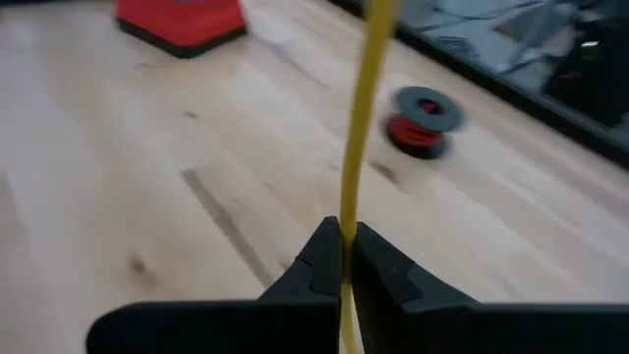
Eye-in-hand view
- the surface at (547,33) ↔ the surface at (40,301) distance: 311cm
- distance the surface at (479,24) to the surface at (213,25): 316cm
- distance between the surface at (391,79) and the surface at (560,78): 222cm
